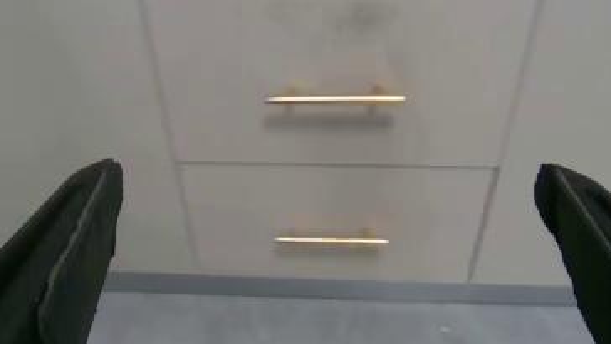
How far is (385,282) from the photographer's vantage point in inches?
35.20

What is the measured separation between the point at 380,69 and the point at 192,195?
30.9 centimetres

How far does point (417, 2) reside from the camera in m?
0.57

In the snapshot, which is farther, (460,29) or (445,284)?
(445,284)

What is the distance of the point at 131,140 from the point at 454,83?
397 millimetres

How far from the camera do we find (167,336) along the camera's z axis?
0.87 m

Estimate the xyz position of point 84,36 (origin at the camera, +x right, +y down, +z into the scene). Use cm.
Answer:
(-24.5, -15.0, 60.5)

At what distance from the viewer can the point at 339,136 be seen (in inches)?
26.54

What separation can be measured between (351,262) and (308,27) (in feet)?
1.23

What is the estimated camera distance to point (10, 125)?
0.69m

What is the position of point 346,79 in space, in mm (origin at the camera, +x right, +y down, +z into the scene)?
(46, -104, 626)

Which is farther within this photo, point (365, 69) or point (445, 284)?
point (445, 284)

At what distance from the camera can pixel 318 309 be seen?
3.011 feet

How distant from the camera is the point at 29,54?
0.62 m

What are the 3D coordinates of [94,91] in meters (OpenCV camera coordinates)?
(-0.251, -0.096, 0.650)

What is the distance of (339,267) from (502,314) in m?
0.31

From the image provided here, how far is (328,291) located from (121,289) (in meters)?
0.36

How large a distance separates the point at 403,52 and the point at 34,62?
422mm

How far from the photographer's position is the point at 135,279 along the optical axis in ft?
3.04

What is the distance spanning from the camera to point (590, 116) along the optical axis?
0.65 metres
